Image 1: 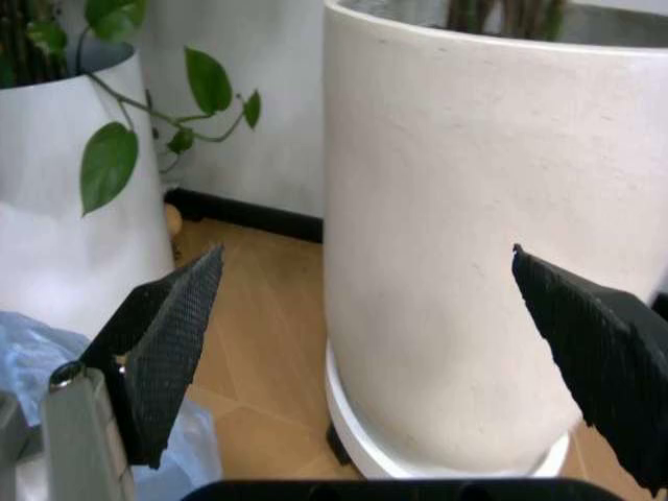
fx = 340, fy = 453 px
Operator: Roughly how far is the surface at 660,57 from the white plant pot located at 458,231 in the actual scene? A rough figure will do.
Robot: roughly 5 inches
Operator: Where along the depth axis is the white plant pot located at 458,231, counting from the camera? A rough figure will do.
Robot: roughly 11 inches
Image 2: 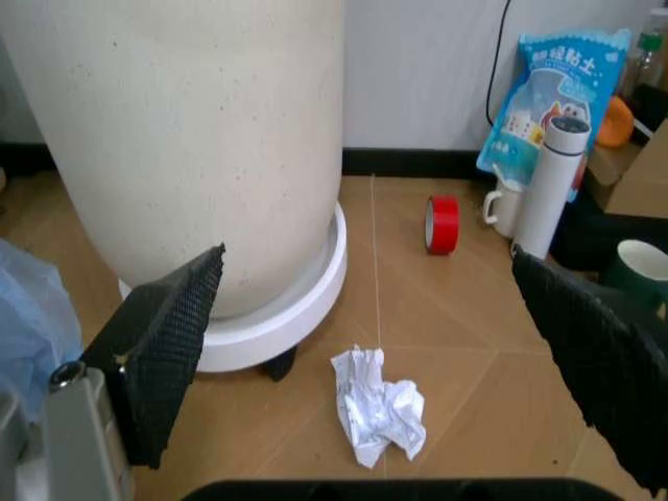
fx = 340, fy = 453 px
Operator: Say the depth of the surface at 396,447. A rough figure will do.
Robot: roughly 19 inches
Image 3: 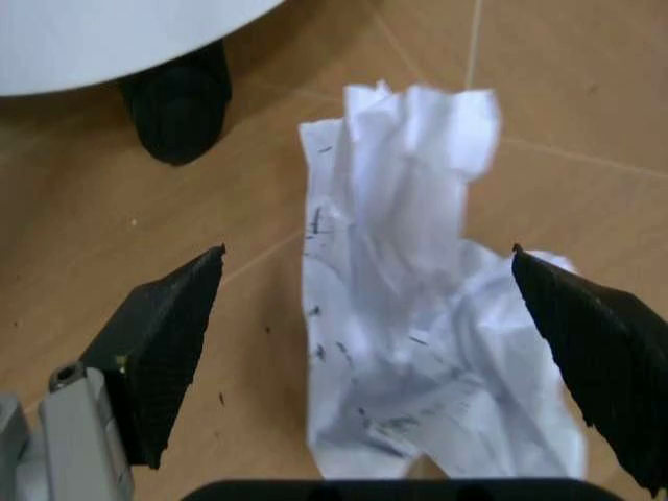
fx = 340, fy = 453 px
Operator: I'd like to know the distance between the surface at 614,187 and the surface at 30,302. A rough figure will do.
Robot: roughly 13 inches
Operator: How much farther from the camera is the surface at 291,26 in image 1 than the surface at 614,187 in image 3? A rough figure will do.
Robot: 23 inches
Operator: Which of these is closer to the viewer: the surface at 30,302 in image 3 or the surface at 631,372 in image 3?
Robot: the surface at 631,372 in image 3
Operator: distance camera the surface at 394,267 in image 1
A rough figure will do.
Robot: roughly 13 inches
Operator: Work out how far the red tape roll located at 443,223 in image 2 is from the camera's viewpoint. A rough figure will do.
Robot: roughly 26 inches
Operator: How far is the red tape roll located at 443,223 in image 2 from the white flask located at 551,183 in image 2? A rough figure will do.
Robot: roughly 8 inches
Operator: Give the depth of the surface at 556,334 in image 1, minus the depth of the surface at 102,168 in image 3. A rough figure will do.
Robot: -5 inches
